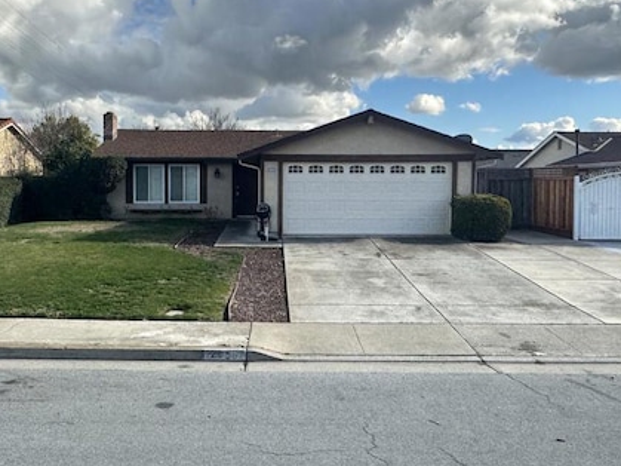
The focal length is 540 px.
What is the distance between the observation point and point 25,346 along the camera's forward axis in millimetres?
6207

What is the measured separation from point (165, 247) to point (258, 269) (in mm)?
3766

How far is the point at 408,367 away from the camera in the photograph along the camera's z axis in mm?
6240

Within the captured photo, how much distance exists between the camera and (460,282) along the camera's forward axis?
1057 centimetres

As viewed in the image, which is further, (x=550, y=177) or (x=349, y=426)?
(x=550, y=177)

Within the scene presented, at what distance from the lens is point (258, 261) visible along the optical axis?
40.9 ft

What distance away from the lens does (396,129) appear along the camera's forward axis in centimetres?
1675

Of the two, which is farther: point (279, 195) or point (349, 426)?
point (279, 195)

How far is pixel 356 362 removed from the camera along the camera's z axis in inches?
250

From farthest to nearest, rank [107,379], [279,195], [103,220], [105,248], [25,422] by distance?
[103,220] → [279,195] → [105,248] → [107,379] → [25,422]

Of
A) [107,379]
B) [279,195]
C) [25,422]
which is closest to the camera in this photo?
[25,422]

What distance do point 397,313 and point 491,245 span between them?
7.65 meters

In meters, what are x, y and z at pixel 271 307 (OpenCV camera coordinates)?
(-0.62, 1.17, 8.52)

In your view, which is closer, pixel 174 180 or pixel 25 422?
pixel 25 422

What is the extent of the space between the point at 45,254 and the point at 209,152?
1087 cm

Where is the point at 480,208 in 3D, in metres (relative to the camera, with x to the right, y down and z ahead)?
(4.77, -0.72, 15.54)

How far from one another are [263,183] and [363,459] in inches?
517

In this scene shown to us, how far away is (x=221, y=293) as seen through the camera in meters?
9.22

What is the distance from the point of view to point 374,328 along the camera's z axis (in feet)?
24.8

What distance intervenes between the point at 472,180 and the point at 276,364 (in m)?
12.4

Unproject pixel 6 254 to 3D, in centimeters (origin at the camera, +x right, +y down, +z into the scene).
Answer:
(-727, 52, 1242)

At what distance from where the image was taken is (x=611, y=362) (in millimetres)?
6604

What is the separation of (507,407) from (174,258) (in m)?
8.64
